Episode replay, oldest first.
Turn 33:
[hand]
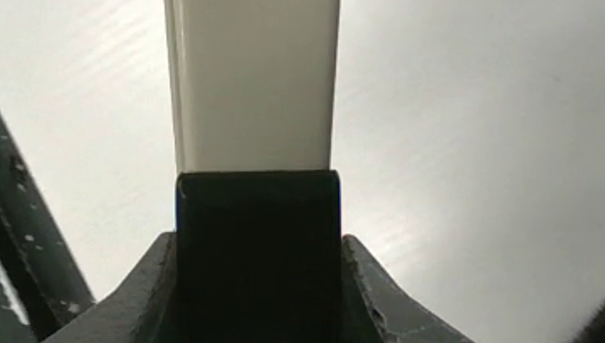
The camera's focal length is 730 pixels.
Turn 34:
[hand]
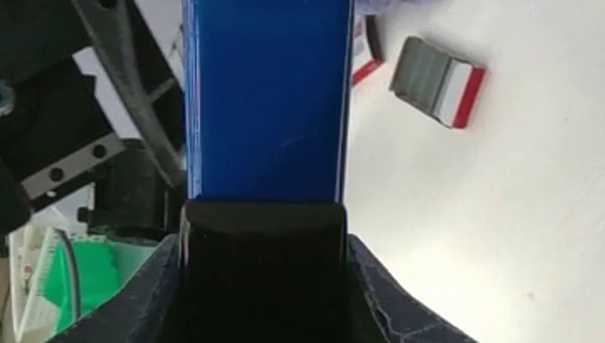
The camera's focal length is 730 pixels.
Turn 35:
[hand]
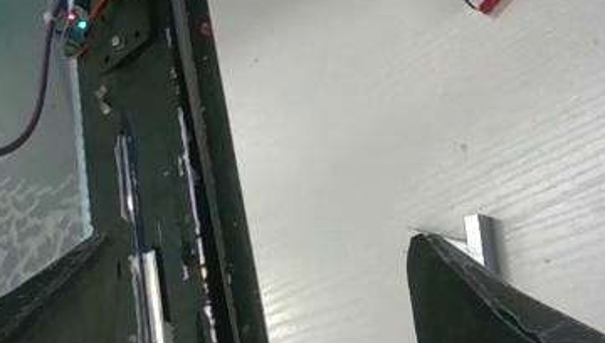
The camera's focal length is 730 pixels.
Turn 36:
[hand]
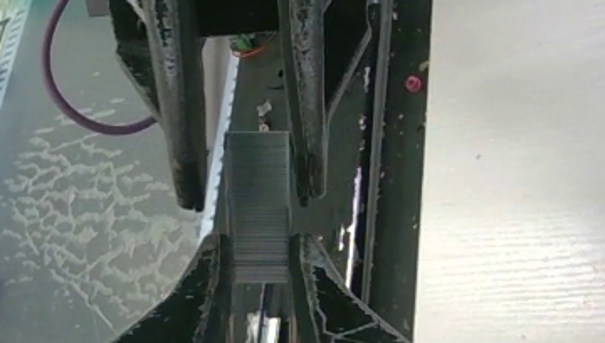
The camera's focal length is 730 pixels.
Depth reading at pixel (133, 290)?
Approximately 53 centimeters.
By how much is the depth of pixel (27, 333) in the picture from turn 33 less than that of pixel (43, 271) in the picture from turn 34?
69 centimeters.
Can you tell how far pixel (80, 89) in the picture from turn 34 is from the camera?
Approximately 30 centimeters.
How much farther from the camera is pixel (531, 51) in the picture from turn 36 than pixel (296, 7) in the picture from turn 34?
30 centimeters.
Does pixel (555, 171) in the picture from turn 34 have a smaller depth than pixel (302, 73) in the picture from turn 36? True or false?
False.
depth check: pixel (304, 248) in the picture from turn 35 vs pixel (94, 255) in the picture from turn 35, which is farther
Pixel (304, 248) in the picture from turn 35.
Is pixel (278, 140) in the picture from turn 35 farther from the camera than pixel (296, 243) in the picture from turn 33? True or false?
True.
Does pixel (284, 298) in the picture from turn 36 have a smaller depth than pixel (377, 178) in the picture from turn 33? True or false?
False.
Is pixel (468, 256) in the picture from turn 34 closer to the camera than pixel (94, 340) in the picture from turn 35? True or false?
False.
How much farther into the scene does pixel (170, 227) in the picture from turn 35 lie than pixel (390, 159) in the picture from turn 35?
Approximately 11 centimeters.
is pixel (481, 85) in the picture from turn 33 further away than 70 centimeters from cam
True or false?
False.
